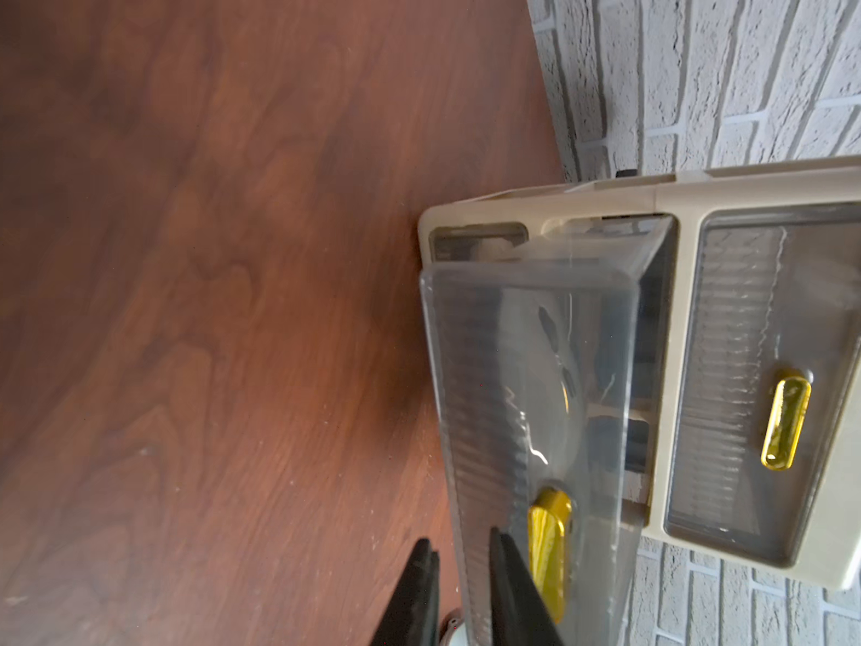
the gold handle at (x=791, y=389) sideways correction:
15.7 centimetres right
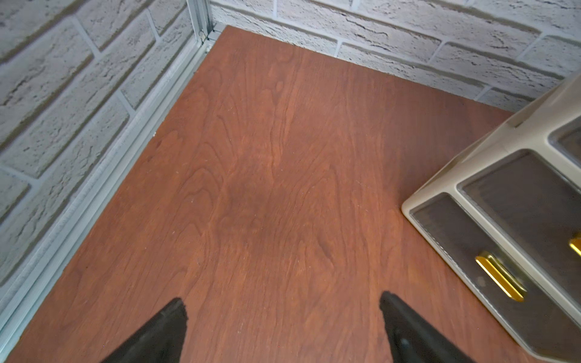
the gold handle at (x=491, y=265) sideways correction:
21.5 centimetres right
